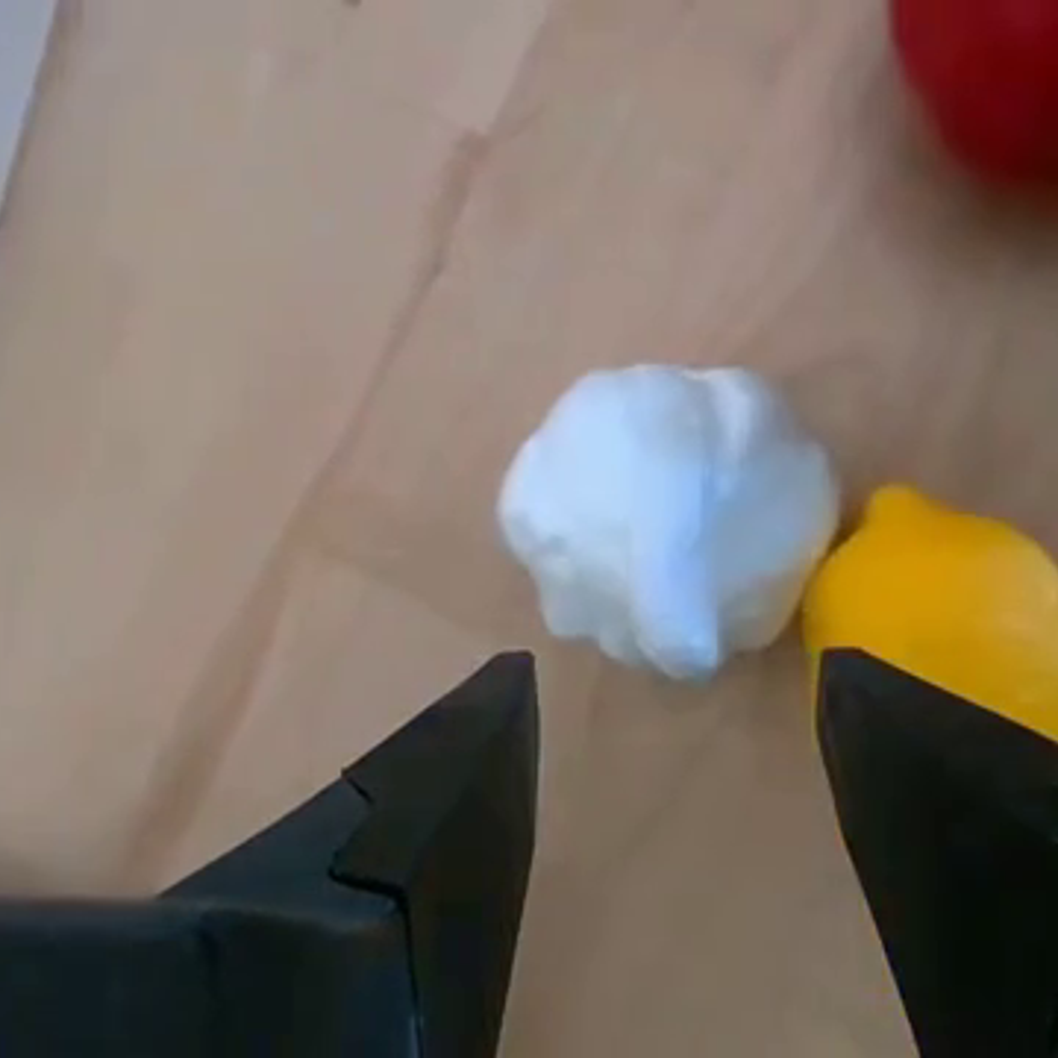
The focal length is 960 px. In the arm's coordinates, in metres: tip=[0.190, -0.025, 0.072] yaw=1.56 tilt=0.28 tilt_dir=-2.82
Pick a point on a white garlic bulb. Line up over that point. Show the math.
White garlic bulb: at (671, 556)
Spot straight below the gripper: (674, 641)
Offset right in the image ≈ 0.000 m
Offset up in the image ≈ 0.013 m
Image right, in the arm's axes = (cos(yaw), sin(yaw)) = (cos(1.56), sin(1.56)) = (0.011, 1.000)
Image up, in the arm's axes = (-sin(yaw), cos(yaw)) = (-1.000, 0.011)
Move = offset right · image right + offset up · image up = 0.000 · (0.011, 1.000) + 0.013 · (-1.000, 0.011) = (-0.013, 0.000) m
Target = tip + move = (0.190, -0.025) + (-0.013, 0.000) = (0.177, -0.025) m
Distance to move = √((-0.013)² + 0.000²) = 0.013 m
Already lined up (within 0.02 m)? 0.013 < 0.02, so yes
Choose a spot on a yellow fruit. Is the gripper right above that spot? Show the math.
Yellow fruit: at (950, 606)
Spot straight below the gripper: (674, 641)
Offset right in the image ≈ 0.043 m
Offset up in the image ≈ 0.004 m
Image right, in the arm's axes = (cos(yaw), sin(yaw)) = (cos(1.56), sin(1.56)) = (0.011, 1.000)
Image up, in the arm's axes = (-sin(yaw), cos(yaw)) = (-1.000, 0.011)
Move = offset right · image right + offset up · image up = 0.043 · (0.011, 1.000) + 0.004 · (-1.000, 0.011) = (-0.004, 0.043) m
Target = tip + move = (0.190, -0.025) + (-0.004, 0.043) = (0.186, 0.018) m
Distance to move = √((-0.004)² + 0.043²) = 0.043 m
Lined up (within 0.02 m)? 0.043 ≥ 0.02, so no
